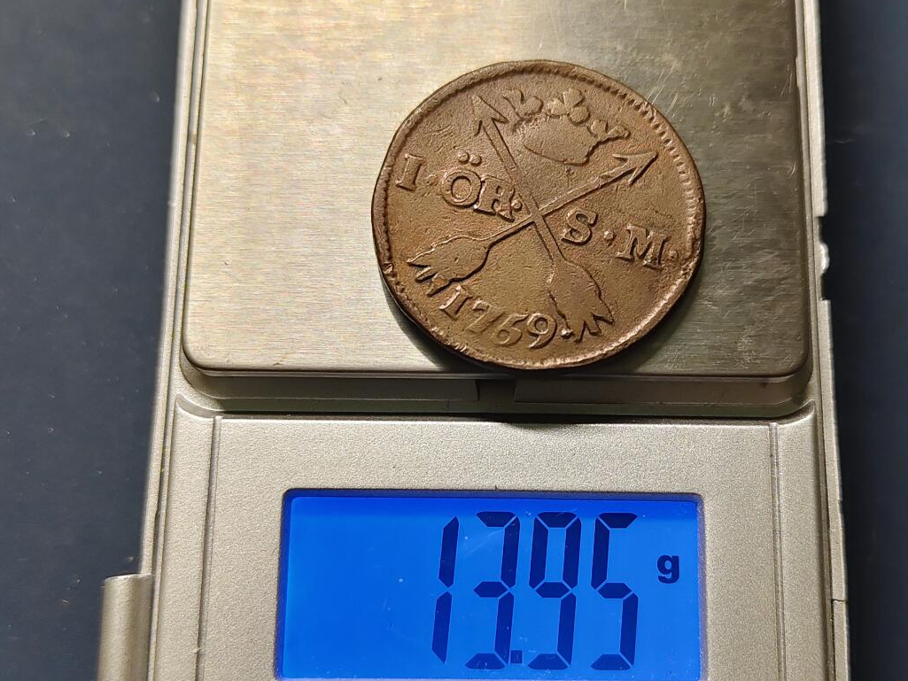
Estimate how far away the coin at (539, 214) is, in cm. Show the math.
Endpoints: (372, 214), (704, 214)
Actual span ≈ 3.1 cm
Span in the image = 704 - 372 = 332 px
Focal length ≈ 1100 px
Depth = focal length · actual span / span in the image = 1100 · 3.1 / 332 = 10.3 cm
